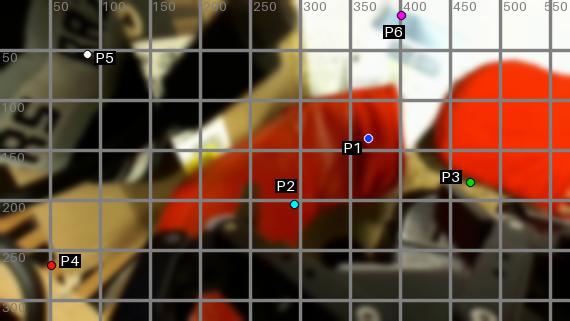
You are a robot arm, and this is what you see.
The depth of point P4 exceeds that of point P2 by 262 millimetres.
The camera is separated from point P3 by 440 millimetres.
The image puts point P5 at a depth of 244 millimetres.
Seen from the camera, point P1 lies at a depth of 364 millimetres.
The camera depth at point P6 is 336 millimetres.
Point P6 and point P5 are 291 millimetres apart.
